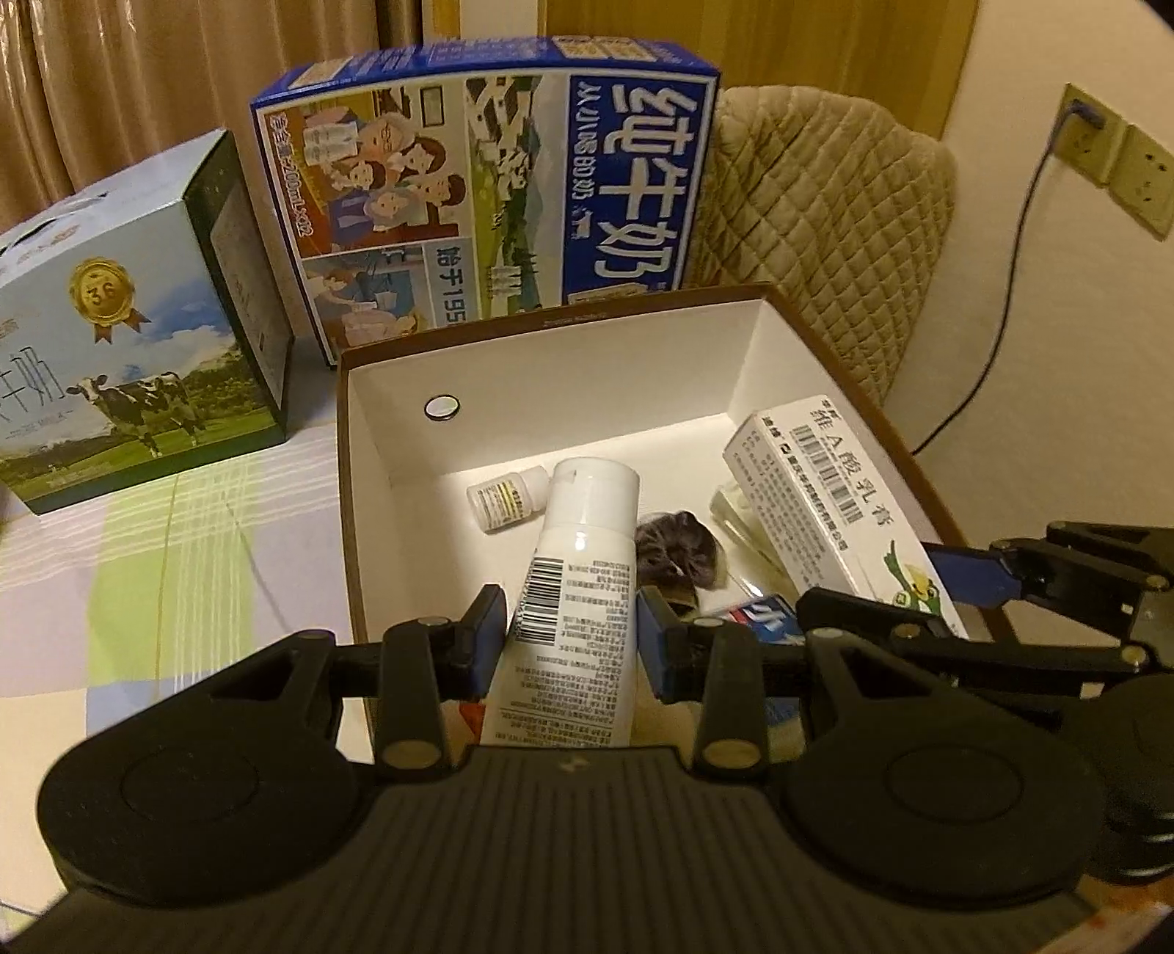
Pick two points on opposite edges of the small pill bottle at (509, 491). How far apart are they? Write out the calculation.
Actual span: about 3.0 cm
Opposite edges: (504, 474), (520, 523)
Apparent span = sqrt((520 - 504)^2 + (523 - 474)^2) = 52 px
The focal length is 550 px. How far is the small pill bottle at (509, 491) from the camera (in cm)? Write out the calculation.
Depth = focal length * actual span / apparent span = 550 * 3.0 / 52 = 31.7 cm
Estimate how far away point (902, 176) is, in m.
0.44
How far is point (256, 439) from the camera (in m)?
0.34
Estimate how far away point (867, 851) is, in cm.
3.9
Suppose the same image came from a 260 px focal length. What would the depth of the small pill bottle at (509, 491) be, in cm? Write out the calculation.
Depth = focal length * actual span / apparent span = 260 * 3.0 / 52 = 15.0 cm
